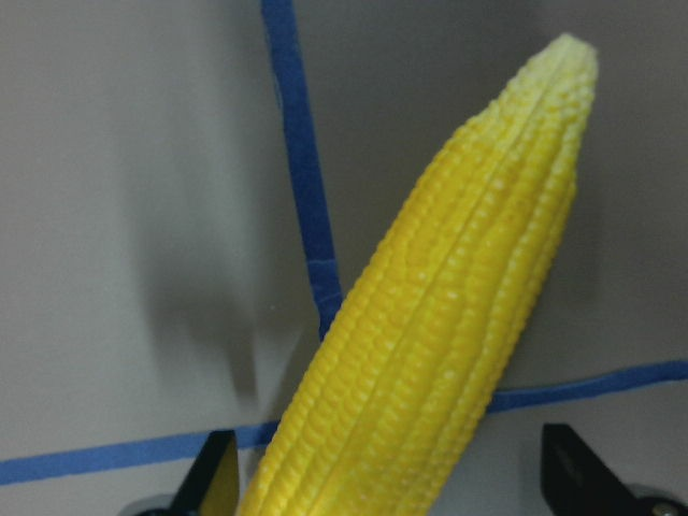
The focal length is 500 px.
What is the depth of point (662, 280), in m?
0.17
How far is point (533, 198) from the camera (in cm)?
12.8
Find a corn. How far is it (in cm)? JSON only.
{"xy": [472, 280], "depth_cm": 12.9}
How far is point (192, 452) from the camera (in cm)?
18.4
